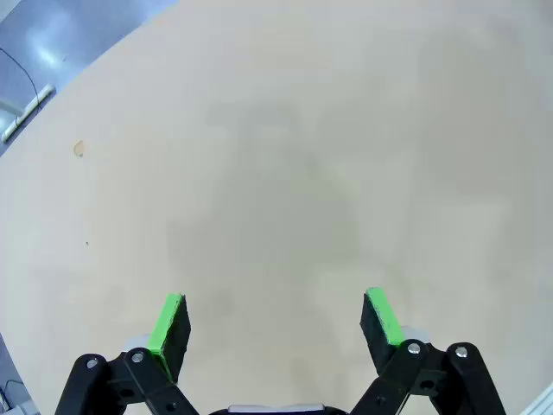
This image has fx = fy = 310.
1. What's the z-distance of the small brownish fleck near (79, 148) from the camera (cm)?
29.1 cm
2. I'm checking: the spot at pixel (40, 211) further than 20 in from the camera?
nope
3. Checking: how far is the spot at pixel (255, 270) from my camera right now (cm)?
25.5 cm
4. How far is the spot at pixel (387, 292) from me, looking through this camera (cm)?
24.0 cm
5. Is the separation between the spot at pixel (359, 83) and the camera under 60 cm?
yep
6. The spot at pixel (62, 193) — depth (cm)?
28.8 cm
